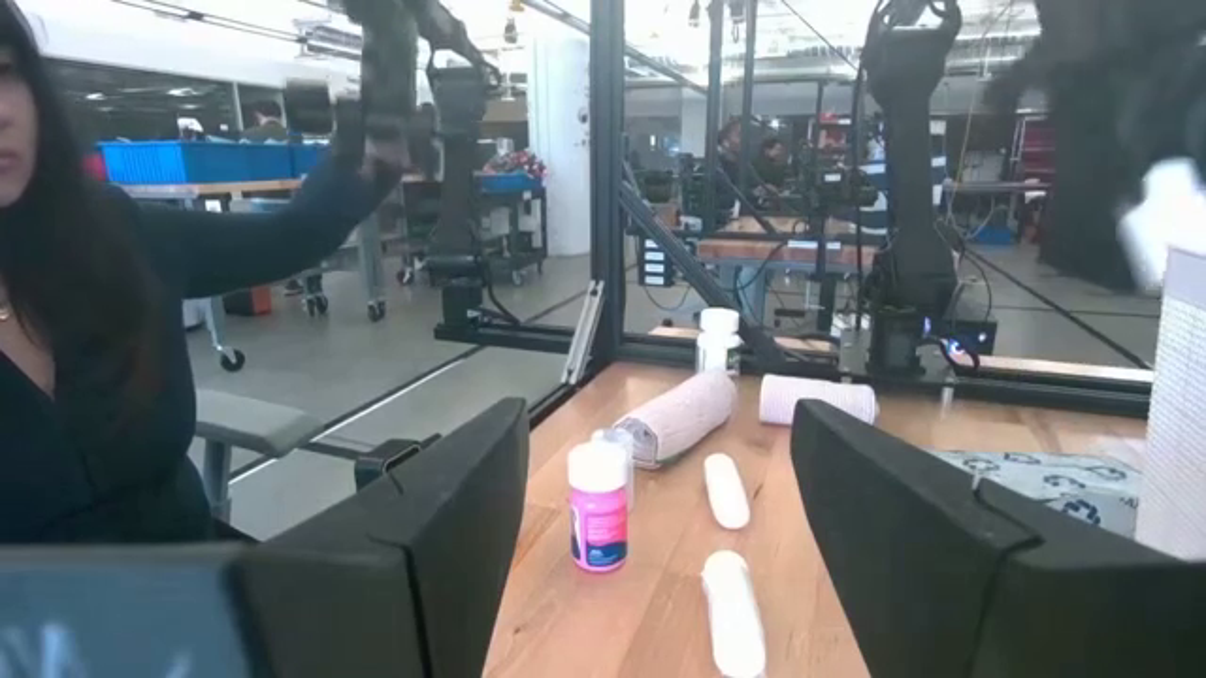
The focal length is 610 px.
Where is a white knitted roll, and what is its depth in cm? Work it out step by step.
Position in the image: (671, 422)
Edge pixels: (667, 393), (696, 444)
Apparent span = √((696 − 667)² + (444 − 393)²) = 59 px
Real span ≈ 5.2 cm
Depth = focal length × real span ÷ apparent span = 610 × 5.2 ÷ 59 = 53.8 cm
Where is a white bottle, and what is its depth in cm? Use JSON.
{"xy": [718, 345], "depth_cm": 68.2}
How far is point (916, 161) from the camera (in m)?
0.68
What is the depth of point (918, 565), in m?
0.07
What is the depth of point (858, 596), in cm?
8.3
